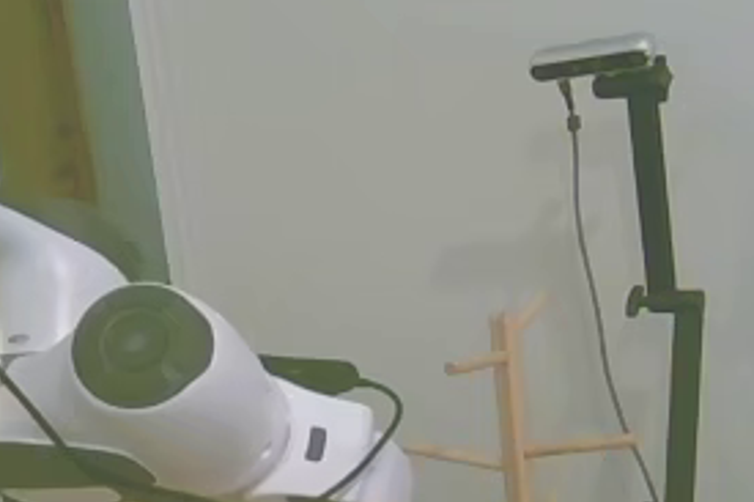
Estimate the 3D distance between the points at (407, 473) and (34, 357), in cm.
26.5
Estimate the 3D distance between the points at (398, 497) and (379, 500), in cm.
2.9
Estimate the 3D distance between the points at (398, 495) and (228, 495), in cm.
12.0
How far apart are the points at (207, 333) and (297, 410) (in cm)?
13.0
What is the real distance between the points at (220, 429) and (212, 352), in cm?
4.6
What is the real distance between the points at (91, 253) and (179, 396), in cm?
13.3
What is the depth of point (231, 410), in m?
0.557
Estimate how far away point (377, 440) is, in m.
0.668
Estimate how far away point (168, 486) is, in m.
0.753
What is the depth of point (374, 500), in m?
0.658
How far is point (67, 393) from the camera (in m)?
0.543
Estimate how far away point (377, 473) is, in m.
0.662
